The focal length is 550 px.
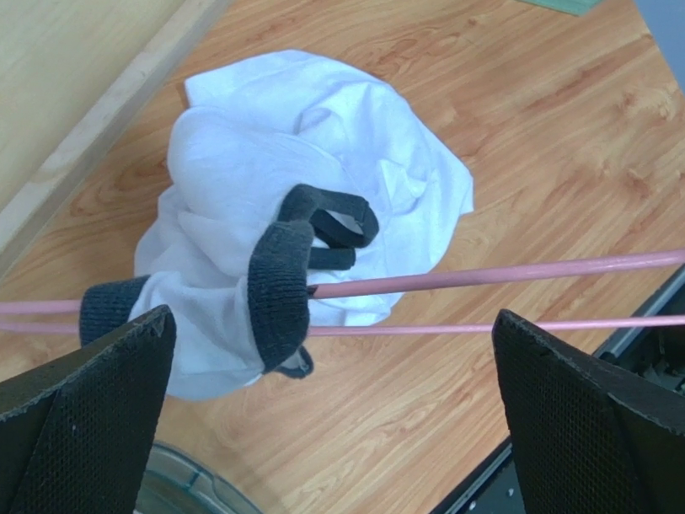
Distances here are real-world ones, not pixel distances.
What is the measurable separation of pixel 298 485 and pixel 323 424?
0.05 meters

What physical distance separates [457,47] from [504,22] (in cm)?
7.9

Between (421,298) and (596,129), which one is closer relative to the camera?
(421,298)

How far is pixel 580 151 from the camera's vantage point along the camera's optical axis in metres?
0.62

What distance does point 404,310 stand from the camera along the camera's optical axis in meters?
0.51

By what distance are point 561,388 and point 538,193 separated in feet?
1.71

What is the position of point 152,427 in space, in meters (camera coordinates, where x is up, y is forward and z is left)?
(-0.041, 0.131, 0.046)

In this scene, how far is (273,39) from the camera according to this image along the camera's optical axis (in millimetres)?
493

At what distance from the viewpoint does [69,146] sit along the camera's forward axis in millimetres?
364

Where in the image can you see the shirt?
(308, 159)

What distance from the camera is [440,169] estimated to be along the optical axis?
1.646 ft

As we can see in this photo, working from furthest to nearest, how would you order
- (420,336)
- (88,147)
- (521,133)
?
1. (521,133)
2. (420,336)
3. (88,147)

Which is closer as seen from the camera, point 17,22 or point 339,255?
point 339,255

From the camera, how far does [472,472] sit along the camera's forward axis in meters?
0.51

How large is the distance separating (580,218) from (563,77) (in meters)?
0.17

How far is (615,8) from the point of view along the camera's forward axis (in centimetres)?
68.5

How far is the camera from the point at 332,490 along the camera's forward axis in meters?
0.45

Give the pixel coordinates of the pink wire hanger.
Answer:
(548,274)

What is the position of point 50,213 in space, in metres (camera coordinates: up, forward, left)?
(0.031, 0.388, 0.210)
